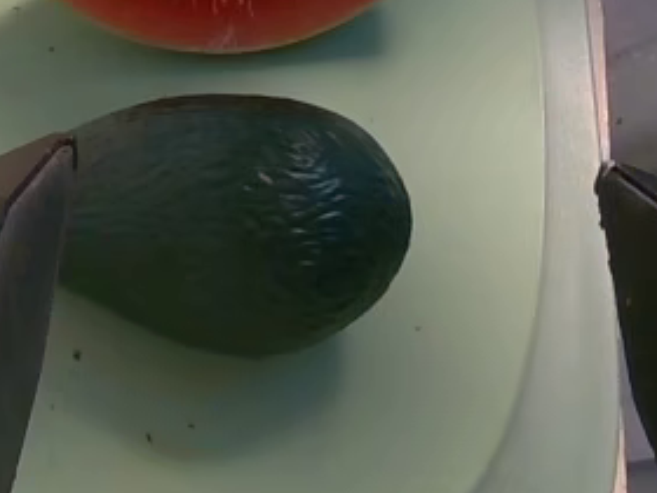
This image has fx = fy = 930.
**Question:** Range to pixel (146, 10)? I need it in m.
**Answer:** Depth: 0.242 m.

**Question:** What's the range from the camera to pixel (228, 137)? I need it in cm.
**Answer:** About 18.6 cm.

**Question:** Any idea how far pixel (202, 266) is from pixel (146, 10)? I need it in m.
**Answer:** Best guess: 0.091 m.

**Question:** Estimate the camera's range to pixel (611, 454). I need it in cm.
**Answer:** Roughly 24.1 cm.

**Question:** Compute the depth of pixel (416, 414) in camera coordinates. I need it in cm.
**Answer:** Looks like 23.6 cm.

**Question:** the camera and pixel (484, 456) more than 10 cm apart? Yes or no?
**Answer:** Yes.

